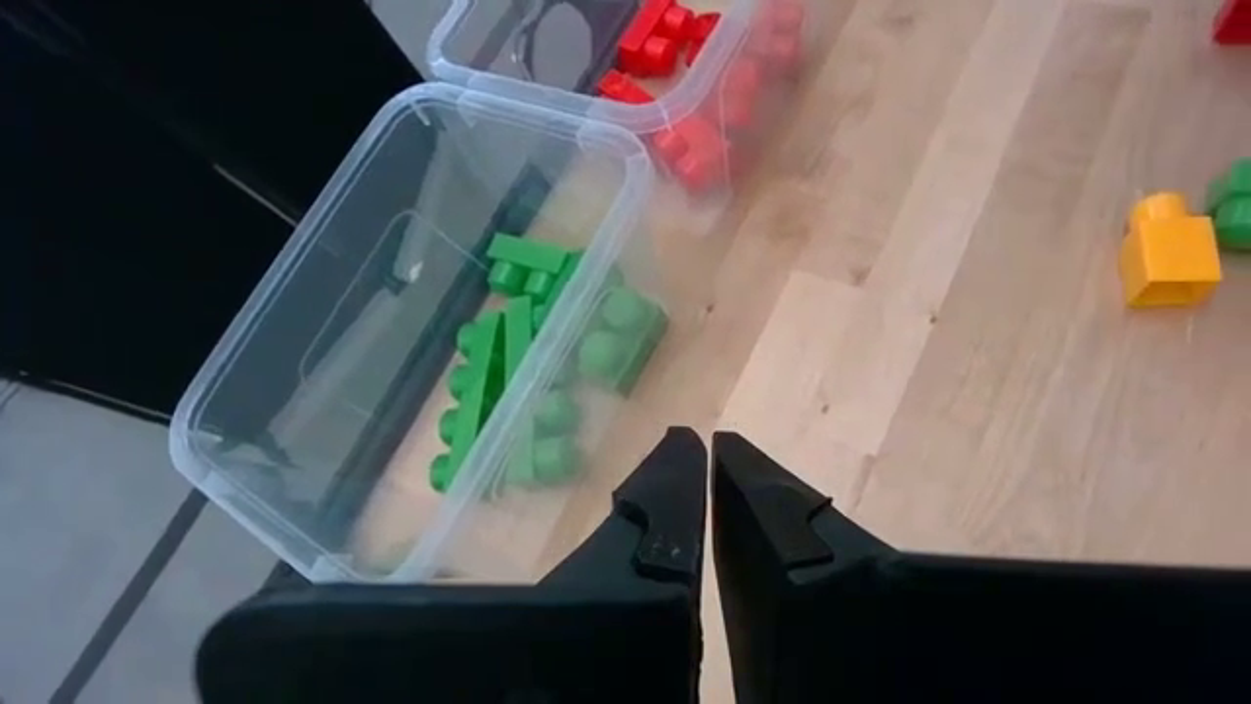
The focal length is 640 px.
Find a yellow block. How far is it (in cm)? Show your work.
Pixel: (1169, 261)
Opposite edges: (1165, 192), (1172, 303)
Size in pixels = √((1172 - 1165)² + (303 - 192)²) = 111 px
Physical size ≈ 6.0 cm
Distance from the camera = focal length × physical size / size in pixels = 640 × 6.0 / 111 = 34.6 cm
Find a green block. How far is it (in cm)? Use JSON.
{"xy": [528, 253], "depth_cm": 45.8}
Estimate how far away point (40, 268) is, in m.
1.14
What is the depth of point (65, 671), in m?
1.65
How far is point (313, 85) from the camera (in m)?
1.37
